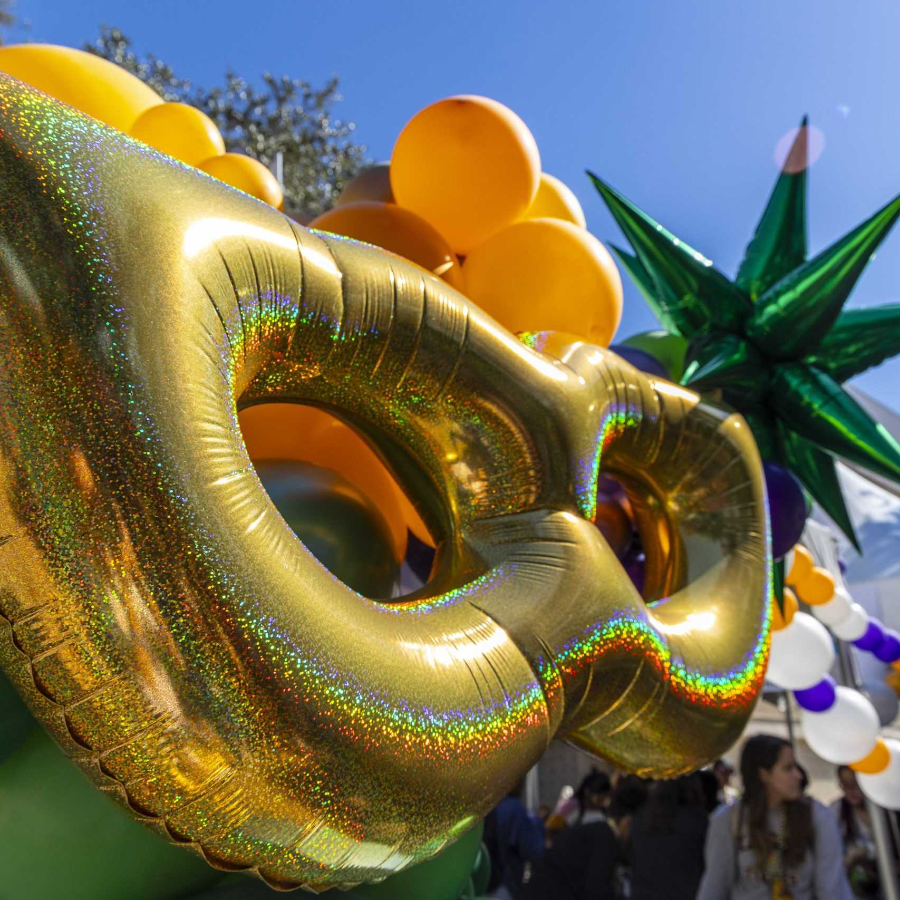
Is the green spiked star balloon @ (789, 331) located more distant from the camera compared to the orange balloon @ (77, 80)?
Yes.

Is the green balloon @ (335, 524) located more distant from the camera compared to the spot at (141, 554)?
Yes.

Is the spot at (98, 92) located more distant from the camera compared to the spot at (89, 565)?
Yes.

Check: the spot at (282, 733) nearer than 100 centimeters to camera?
Yes.

